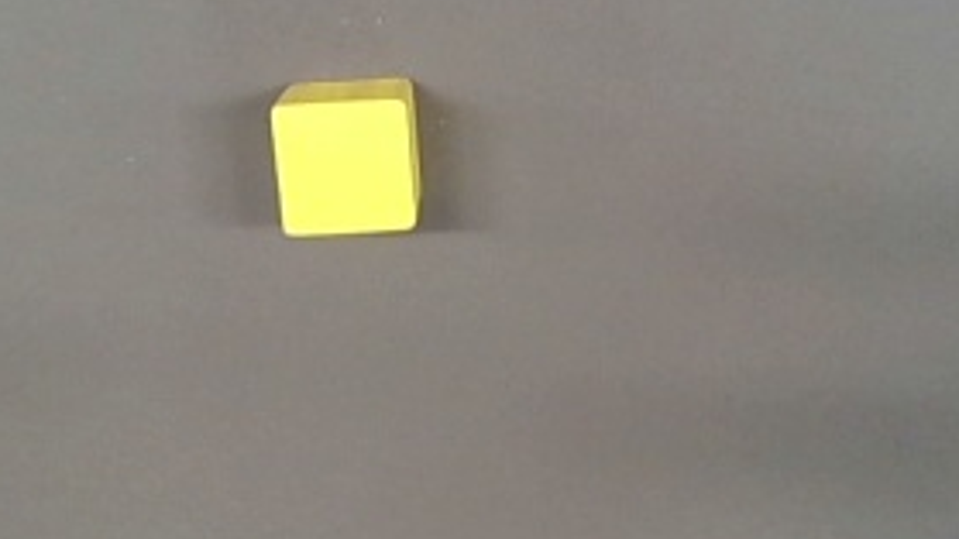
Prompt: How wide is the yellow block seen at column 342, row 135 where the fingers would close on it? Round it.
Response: The yellow block seen at column 342, row 135 is roughly 5 centimetres across.

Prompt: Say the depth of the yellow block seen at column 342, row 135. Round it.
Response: The yellow block seen at column 342, row 135 has a depth from the camera of 48 centimetres.

